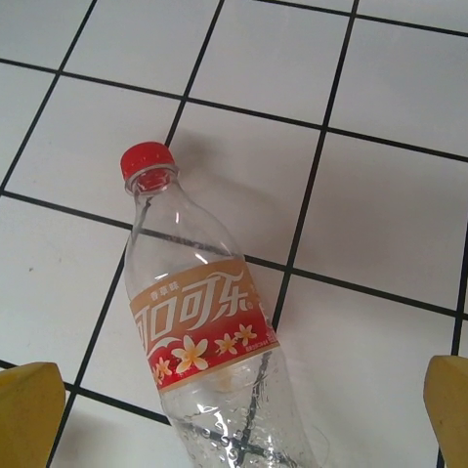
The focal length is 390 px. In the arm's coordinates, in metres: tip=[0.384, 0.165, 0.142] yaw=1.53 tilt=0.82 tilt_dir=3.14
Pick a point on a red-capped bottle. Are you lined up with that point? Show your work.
Red-capped bottle: pixel (215, 356)
Going straight down, the gripper lands at: (250, 380)
Error right in the picture ≈ -0.013 m
Error up in the picture ≈ 0.010 m
Picture right, in the arm's axes = (cos(yaw), sin(yaw)) = (cos(1.53), sin(1.53)) = (0.041, 0.999)
Picture up, in the arm's axes = (-sin(yaw), cos(yaw)) = (-0.999, 0.041)
Move = error right × picture right + error up × picture up = -0.013 × (0.041, 0.999) + 0.010 × (-0.999, 0.041) = (-0.011, -0.013) m
Target = tip + move = (0.384, 0.165) + (-0.011, -0.013) = (0.373, 0.152) m
Distance to move = √((-0.011)² + (-0.013)²) = 0.017 m
Lined up (within 0.02 m)? 0.017 < 0.02, so yes
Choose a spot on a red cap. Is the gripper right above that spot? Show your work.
Red cap: pixel (143, 155)
Going straight down, the gripper lands at: (250, 380)
Error right in the picture ≈ -0.055 m
Error up in the picture ≈ 0.117 m
Picture right, in the arm's axes = (cos(yaw), sin(yaw)) = (cos(1.53), sin(1.53)) = (0.041, 0.999)
Picture up, in the arm's axes = (-sin(yaw), cos(yaw)) = (-0.999, 0.041)
Move = error right × picture right + error up × picture up = -0.055 × (0.041, 0.999) + 0.117 × (-0.999, 0.041) = (-0.119, -0.050) m
Target = tip + move = (0.384, 0.165) + (-0.119, -0.050) = (0.265, 0.115) m
Distance to move = √((-0.119)² + (-0.050)²) = 0.129 m
Lined up (within 0.02 m)? 0.129 ≥ 0.02, so no
